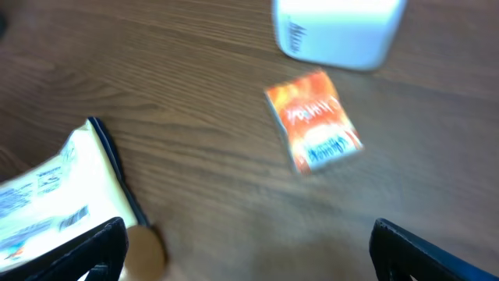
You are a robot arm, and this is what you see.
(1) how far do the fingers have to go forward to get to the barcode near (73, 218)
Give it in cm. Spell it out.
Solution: nine centimetres
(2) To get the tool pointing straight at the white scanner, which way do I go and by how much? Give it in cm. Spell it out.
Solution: right by seven centimetres; up by seven centimetres
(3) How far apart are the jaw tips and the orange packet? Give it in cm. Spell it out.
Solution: eleven centimetres
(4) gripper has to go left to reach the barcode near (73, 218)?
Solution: yes
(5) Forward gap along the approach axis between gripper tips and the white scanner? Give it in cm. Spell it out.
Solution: fourteen centimetres
